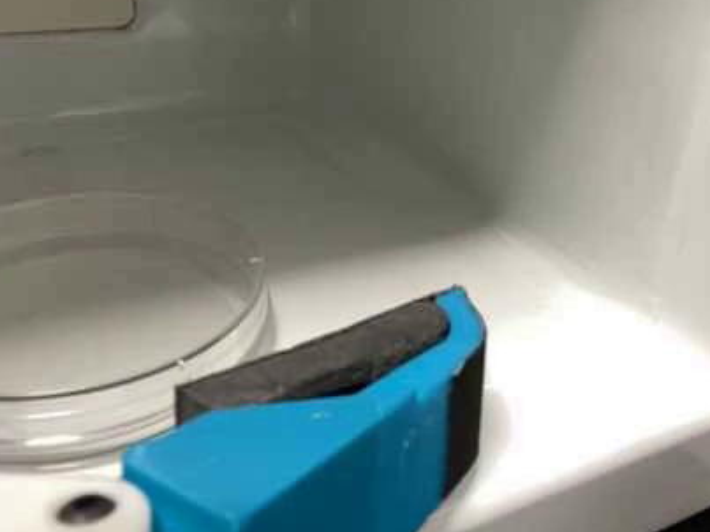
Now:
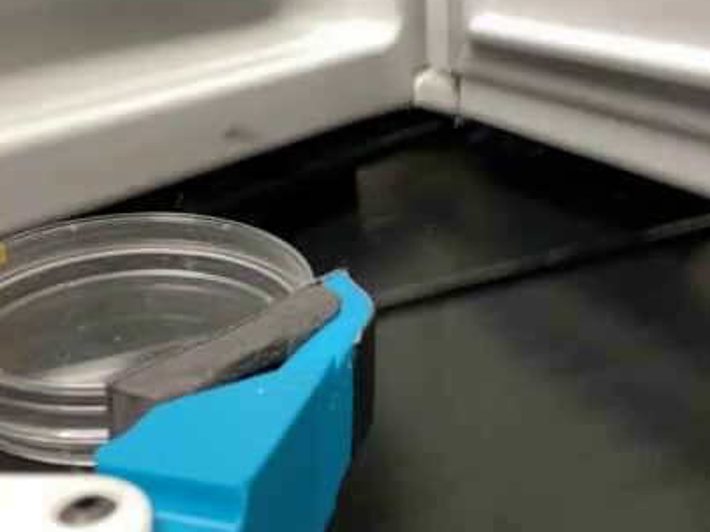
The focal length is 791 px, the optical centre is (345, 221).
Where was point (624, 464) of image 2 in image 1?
out of view
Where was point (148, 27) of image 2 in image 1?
[287, 215]
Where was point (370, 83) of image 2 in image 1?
[678, 479]
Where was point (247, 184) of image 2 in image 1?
out of view
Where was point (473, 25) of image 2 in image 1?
out of view
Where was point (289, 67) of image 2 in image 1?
[529, 474]
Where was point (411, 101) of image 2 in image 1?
out of view
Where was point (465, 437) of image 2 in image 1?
out of view
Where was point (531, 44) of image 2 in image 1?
out of view
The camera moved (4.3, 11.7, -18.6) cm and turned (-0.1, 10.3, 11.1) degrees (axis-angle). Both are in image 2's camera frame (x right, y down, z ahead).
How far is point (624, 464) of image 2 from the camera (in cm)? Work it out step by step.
In image 1: out of view, so can't triangulate
Estimated depth ≈ 21.7 cm
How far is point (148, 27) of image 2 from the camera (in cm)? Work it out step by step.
In image 1: (287, 215)
Lens distortion: small
Corrected for the turn = (287, 215) rotated by (0.1, -10.3, -11.1) degrees = (141, 239)
Shift in y = 239 - 27 = 212 px
Pixels from centre = 239 - 221 = 18 px
Depth = (focal length × move down - pixels from centre × move ahead) / shift = (791 × 11.7 - 18 × (-18.6)) / 212 = (9254.7 - (-334.8)) / 212 = 9589.5 / 212 = 45.2 cm
